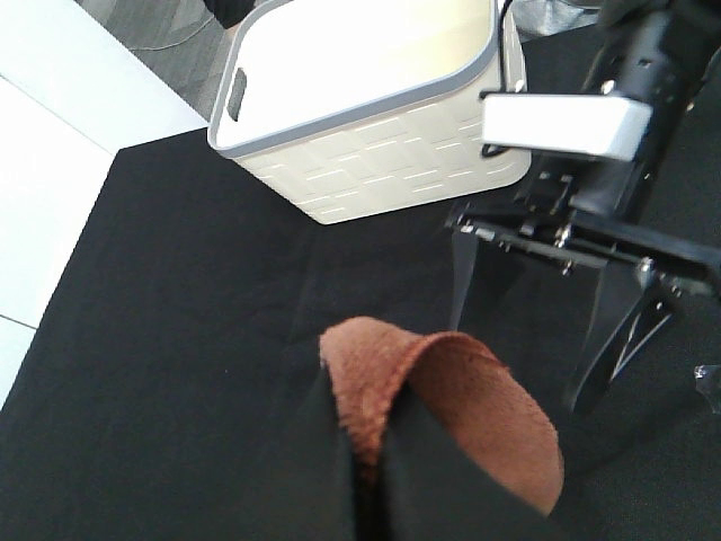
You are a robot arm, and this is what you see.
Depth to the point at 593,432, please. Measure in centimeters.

It's roughly 50.0 cm from the lens.

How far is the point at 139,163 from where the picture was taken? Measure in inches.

43.3 in from the camera.

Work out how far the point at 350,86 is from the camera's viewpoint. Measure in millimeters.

I'd say 806 mm.

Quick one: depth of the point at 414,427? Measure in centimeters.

Around 8.6 cm.

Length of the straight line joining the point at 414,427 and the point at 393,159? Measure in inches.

It's about 22.0 in.

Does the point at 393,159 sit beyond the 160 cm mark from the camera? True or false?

False.

